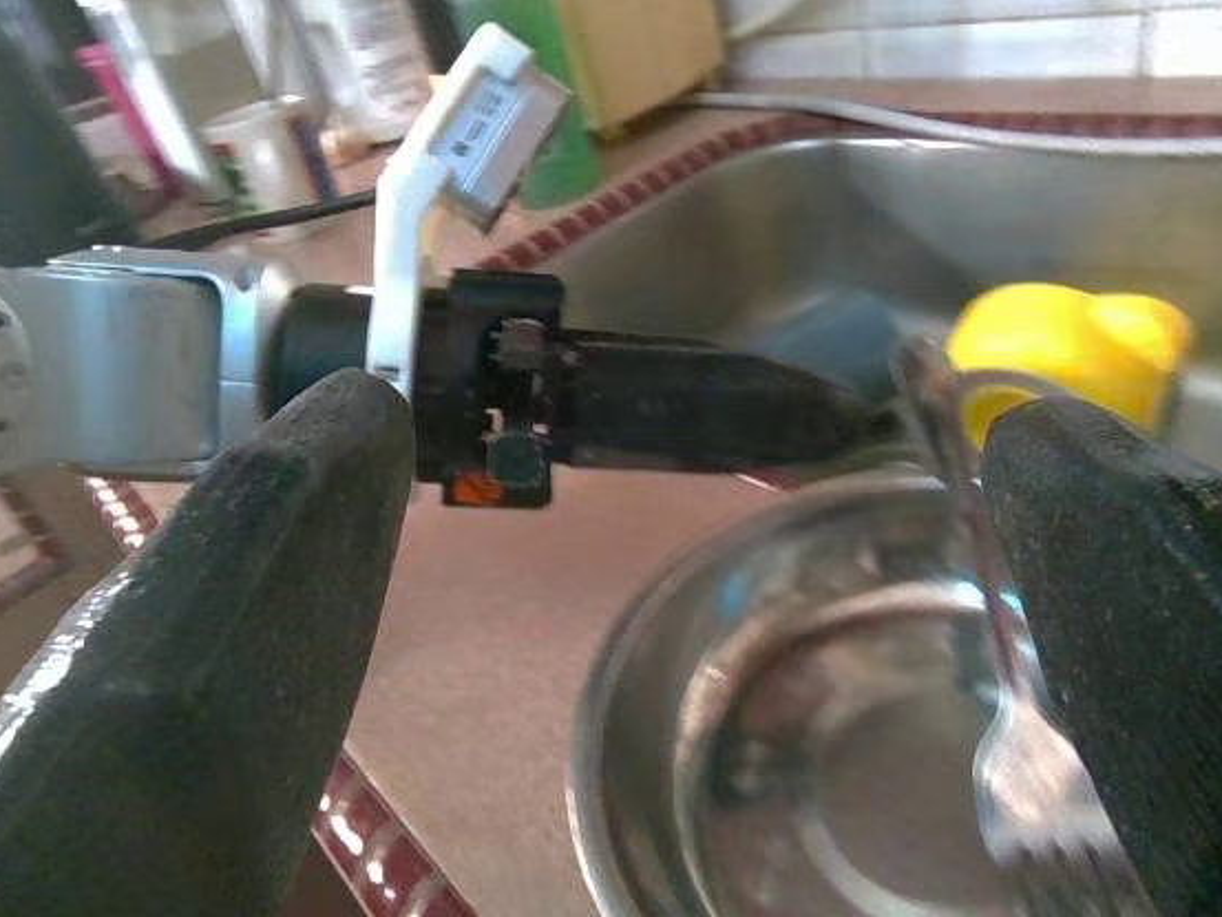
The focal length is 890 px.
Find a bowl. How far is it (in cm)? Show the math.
Pixel: (787, 705)
Edge pixels: (577, 730), (995, 689)
Span in pixels = √((995 − 577)² + (730 − 689)²) = 420 px
True span ≈ 9.9 cm
Depth = focal length × true span ÷ span in pixels = 890 × 9.9 ÷ 420 = 21.0 cm
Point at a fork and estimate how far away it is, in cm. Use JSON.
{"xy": [1048, 834], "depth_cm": 17.4}
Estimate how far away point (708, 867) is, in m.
0.186
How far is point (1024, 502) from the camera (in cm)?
9.0
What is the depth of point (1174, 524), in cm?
6.8
